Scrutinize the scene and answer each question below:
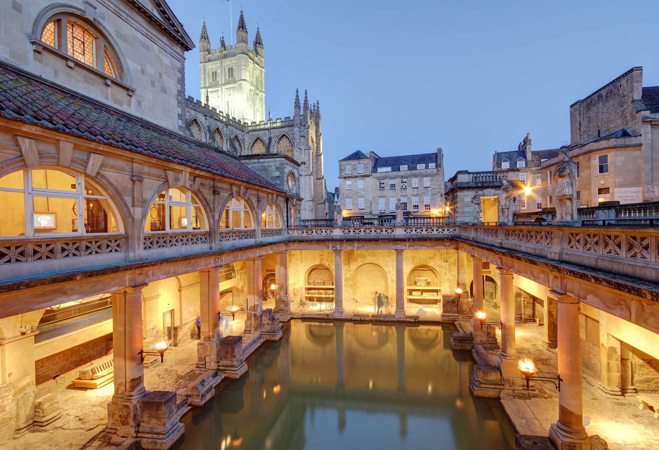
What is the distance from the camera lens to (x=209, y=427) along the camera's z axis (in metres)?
11.9

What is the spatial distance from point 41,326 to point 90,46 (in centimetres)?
1210

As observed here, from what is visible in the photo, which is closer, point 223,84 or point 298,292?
point 298,292

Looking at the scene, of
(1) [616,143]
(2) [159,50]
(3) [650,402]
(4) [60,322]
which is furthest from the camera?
(1) [616,143]

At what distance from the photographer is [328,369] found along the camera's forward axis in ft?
54.7

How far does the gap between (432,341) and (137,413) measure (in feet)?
52.6

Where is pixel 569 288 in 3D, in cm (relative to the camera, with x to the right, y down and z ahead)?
(653, 173, 844)

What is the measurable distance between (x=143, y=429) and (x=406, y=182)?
1821 inches

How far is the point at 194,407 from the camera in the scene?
1292 cm

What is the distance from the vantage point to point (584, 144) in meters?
25.4

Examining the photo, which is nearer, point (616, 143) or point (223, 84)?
point (616, 143)

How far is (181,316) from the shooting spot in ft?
65.0

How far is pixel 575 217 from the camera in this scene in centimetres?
889

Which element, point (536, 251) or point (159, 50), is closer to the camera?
point (536, 251)

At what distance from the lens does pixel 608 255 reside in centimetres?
664

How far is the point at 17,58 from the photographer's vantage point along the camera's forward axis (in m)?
10.4

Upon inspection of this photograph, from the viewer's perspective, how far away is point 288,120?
50031 mm

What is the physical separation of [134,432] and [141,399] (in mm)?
993

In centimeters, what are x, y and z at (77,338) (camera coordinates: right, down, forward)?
(-1146, 518, 1415)

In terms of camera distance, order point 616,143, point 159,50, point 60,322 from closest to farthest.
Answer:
point 60,322
point 159,50
point 616,143

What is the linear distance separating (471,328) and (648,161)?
715 inches

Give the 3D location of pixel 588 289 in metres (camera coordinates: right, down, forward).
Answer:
(6.34, 1.58, 7.61)

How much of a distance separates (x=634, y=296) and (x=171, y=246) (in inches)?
552
